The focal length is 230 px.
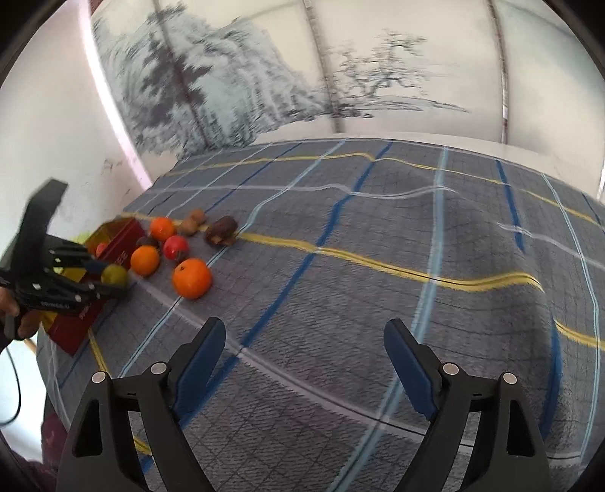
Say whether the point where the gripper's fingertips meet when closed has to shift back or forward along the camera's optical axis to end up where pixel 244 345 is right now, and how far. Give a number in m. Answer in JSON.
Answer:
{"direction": "forward", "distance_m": 0.025}

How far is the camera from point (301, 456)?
0.091m

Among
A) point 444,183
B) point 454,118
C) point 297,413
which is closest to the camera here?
point 297,413

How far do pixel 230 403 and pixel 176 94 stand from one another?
958 mm

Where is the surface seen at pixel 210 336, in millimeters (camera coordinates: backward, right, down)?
(-90, -40, 34)

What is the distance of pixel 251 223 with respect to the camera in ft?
0.895

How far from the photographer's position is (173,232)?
11.21 inches

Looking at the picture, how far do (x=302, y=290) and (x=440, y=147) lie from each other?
374 mm

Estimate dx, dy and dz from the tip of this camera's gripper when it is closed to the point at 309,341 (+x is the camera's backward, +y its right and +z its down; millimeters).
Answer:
(-18, 3, 19)

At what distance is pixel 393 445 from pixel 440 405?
0.063 m

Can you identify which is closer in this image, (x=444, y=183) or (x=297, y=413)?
(x=297, y=413)

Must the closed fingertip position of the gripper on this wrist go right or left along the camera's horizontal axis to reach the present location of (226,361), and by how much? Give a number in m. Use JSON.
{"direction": "left", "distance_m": 0.055}

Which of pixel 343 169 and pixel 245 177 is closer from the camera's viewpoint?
pixel 343 169

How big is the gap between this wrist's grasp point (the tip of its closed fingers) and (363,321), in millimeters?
44

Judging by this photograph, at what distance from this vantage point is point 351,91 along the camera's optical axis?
515 millimetres

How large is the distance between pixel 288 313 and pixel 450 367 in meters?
0.120

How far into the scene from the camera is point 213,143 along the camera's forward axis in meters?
0.760

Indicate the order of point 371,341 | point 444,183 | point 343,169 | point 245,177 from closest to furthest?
point 371,341, point 444,183, point 343,169, point 245,177

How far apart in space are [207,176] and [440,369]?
547 millimetres

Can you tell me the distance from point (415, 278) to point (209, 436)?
0.599ft

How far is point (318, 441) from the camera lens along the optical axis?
9.7cm

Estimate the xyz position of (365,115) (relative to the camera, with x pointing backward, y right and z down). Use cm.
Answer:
(-54.9, 17.4, -39.4)

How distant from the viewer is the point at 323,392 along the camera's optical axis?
4.69 inches

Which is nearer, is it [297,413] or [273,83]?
[297,413]

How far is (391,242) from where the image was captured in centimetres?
19.5

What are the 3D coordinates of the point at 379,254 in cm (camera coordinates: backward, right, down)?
(-18.9, 6.4, -0.2)

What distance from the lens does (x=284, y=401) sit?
0.119 m
